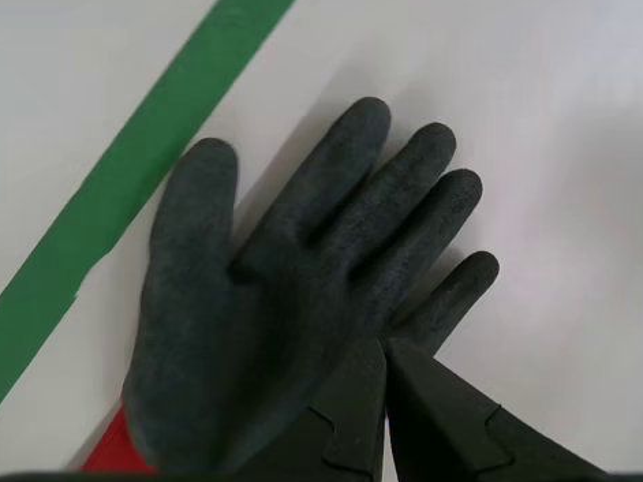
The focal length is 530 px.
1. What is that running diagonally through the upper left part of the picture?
It's a green strip that looks like tape on the white surface.
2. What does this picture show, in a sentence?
It shows a dark work-style glove on a white surface beside a green stripe, with a black gripper at the bottom edge.
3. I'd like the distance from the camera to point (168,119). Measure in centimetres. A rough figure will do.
23 cm
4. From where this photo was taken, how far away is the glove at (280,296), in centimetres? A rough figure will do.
22 cm
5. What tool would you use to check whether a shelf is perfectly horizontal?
A spirit level
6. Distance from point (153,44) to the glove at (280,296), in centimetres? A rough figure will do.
12 cm
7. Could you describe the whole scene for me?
A dark grey or black glove lies on a white surface with its fingers pointing toward the upper right. A green strip crosses the upper left, and a bit of something red shows at the lower left. The black jaws of a gripper reach in from the bottom edge.
